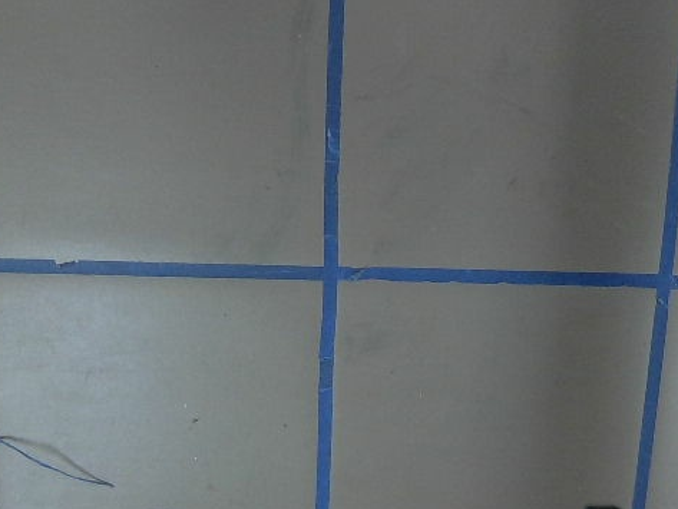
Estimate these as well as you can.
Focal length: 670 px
At what distance from the camera does the surface at 516,254 appear, in cm? Reply in plain English. It's about 47.1cm away.
Please report the distance between the lens and the surface at 205,66. Measure in cm. Reply in plain English. I'd estimate 44.8cm.
How far off is the surface at 230,303 from whoever took this picture, in cm? Reply in plain English. About 46.7cm.
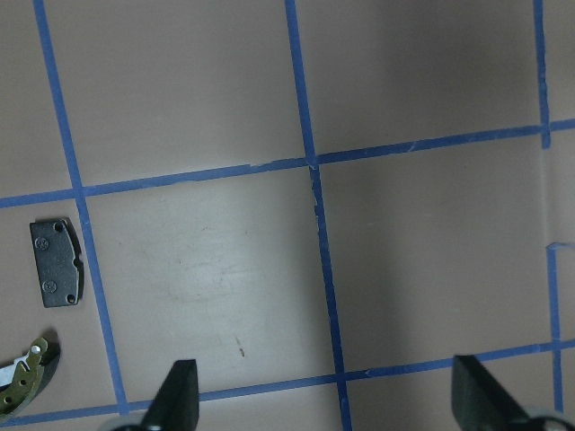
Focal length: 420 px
At what distance from the camera does the surface at 142,138 appear, in cm? Reply in plain English. It's about 41.8cm away.
Please report the distance between the lens and the surface at 304,173. Measure in cm. Reply in plain English. I'd estimate 42.6cm.
How far off is the surface at 195,356 from whoever took this picture, in cm? Reply in plain English. About 45.0cm.
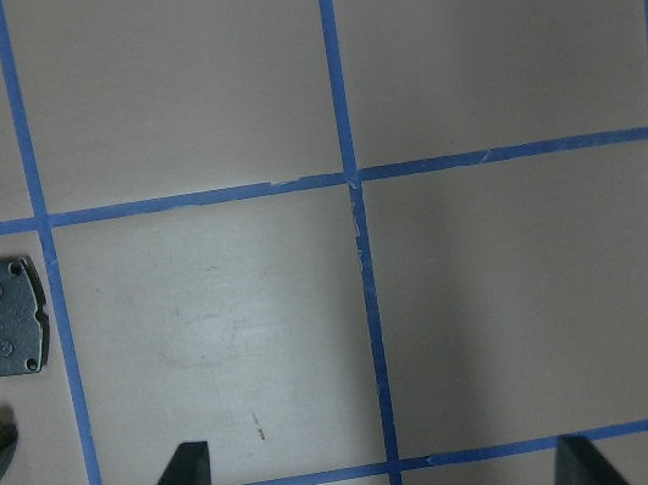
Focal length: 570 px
At what distance from the camera does the surface at 483,379 appear, in cm? Reply in plain English. It's about 45.4cm away.
Please report the distance between the lens and the surface at 199,109. Measure in cm. Reply in plain English. I'd estimate 42.9cm.
How far off is the surface at 527,213 from whoever took this picture, in cm? Reply in plain English. About 44.0cm.
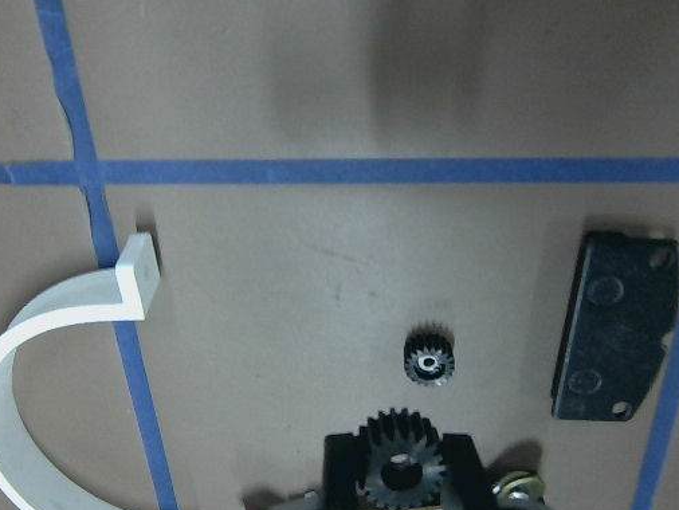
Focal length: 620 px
At what distance from the camera does the surface at 514,63 appear, in cm? Reply in plain English. It's about 21.4cm away.
Please report the distance between the lens and the surface at 50,411. Measure in cm. Reply in plain English. I'd estimate 30.4cm.
How far off is the surface at 462,54 from whoever took this picture, in cm? Reply in plain English. About 21.3cm.
